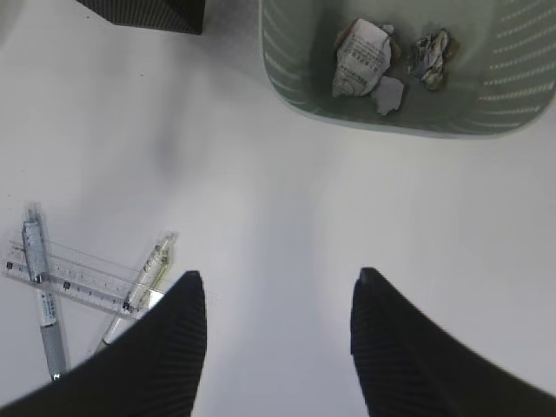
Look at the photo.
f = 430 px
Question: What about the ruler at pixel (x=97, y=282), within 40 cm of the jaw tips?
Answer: yes

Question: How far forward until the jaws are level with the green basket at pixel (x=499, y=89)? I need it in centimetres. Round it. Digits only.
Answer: 17

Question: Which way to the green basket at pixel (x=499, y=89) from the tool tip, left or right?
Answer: right

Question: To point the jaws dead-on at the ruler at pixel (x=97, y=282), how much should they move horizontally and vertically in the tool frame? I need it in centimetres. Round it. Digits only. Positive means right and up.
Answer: -14, -13

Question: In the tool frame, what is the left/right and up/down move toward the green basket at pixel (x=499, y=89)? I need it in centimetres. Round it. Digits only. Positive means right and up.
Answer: 14, 2

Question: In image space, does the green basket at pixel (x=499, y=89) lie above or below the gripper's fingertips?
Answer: above

